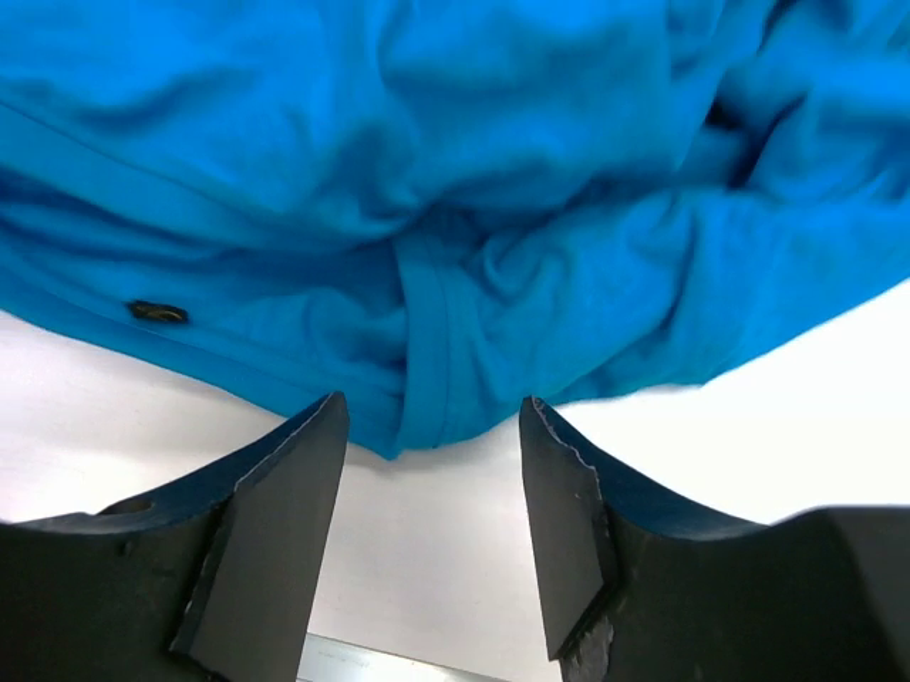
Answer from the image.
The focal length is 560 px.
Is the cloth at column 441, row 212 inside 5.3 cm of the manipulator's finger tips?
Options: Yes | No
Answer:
No
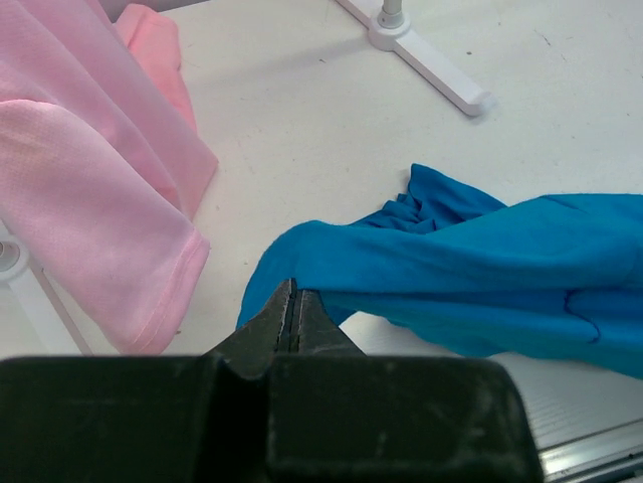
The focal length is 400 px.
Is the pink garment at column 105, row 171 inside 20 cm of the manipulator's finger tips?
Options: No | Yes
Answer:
Yes
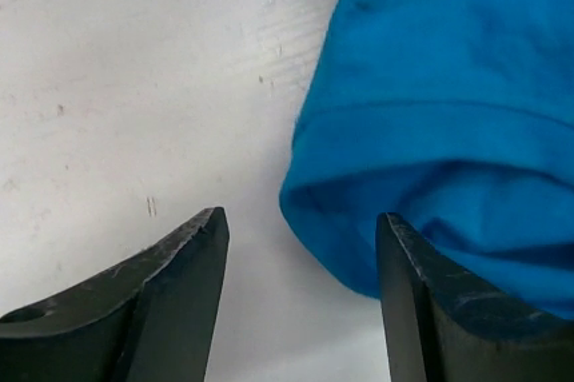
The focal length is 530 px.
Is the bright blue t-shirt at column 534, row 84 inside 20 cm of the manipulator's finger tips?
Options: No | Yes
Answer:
Yes
